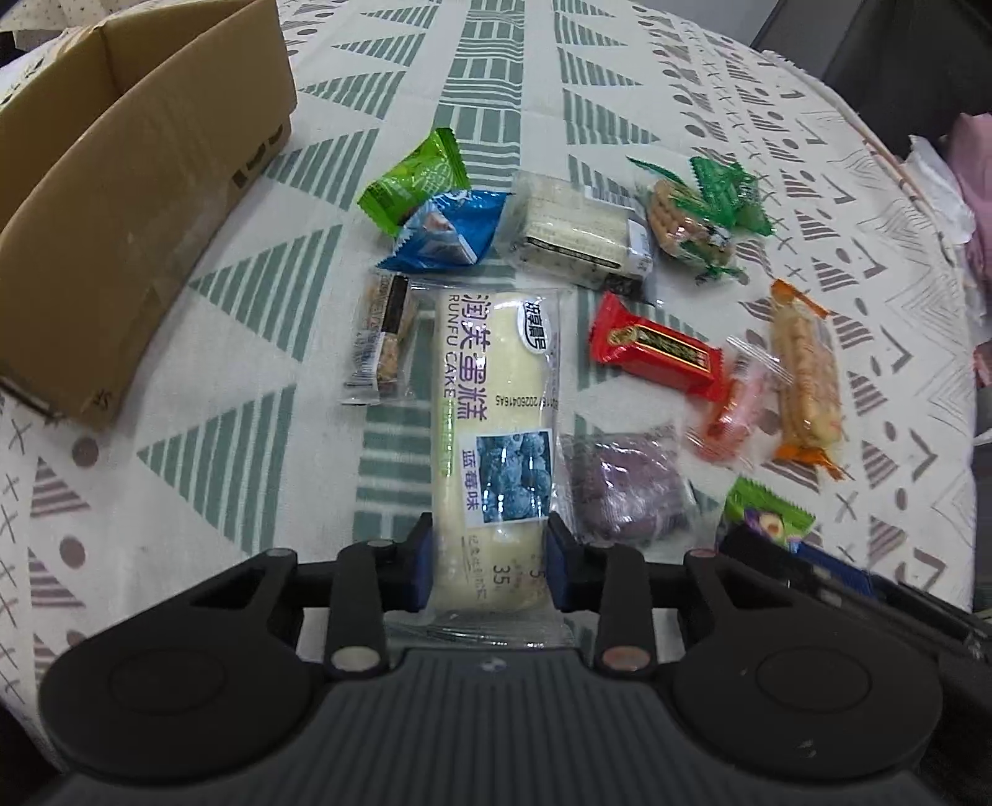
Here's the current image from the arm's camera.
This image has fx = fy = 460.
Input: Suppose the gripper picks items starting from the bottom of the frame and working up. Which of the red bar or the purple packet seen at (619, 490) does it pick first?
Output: the purple packet
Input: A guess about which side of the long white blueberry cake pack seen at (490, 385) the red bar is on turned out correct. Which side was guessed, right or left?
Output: right
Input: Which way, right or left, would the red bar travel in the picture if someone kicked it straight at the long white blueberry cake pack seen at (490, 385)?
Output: left
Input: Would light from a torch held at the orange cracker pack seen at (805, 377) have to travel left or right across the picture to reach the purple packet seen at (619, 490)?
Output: left
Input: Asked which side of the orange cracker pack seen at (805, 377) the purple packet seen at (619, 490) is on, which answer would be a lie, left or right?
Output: right
